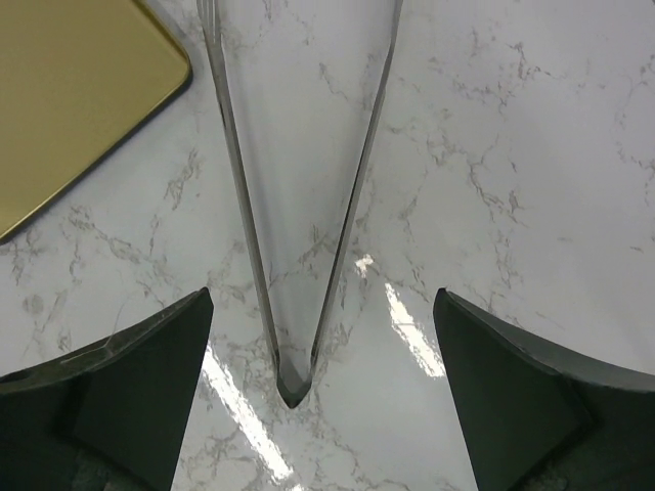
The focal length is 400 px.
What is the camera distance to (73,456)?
0.231 ft

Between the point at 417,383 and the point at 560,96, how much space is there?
20.3 centimetres

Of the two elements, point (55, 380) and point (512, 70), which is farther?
point (512, 70)

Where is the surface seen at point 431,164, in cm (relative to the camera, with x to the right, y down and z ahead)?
(6.6, -5.2, 25.1)

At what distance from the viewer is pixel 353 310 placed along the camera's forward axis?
0.816ft

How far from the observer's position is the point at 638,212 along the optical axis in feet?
0.821

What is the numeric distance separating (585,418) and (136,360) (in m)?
0.091

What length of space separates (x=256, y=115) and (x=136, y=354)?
192 millimetres

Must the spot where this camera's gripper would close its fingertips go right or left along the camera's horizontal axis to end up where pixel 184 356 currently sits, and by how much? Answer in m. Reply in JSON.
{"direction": "left", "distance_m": 0.042}

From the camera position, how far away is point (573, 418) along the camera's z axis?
6.7cm

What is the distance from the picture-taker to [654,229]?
25.0cm

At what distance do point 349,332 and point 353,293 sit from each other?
2.5cm

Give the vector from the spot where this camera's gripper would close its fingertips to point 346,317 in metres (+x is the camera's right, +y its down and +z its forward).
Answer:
(0.015, 0.023, 0.100)

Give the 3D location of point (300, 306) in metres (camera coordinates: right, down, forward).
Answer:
(-0.016, 0.037, 0.249)

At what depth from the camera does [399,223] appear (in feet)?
0.821

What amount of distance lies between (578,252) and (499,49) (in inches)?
5.43

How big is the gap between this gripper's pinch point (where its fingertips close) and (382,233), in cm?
11.1

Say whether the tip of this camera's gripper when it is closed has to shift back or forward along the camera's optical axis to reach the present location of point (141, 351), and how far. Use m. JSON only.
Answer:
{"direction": "back", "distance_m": 0.053}

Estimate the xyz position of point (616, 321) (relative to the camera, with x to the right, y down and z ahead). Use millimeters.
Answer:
(183, 47, 248)

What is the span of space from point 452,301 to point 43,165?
258 mm

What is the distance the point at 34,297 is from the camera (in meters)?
0.249

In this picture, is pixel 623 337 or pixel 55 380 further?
pixel 623 337

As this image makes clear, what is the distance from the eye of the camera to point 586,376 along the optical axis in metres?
0.071

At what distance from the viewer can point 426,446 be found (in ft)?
0.810

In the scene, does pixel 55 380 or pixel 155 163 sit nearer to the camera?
pixel 55 380
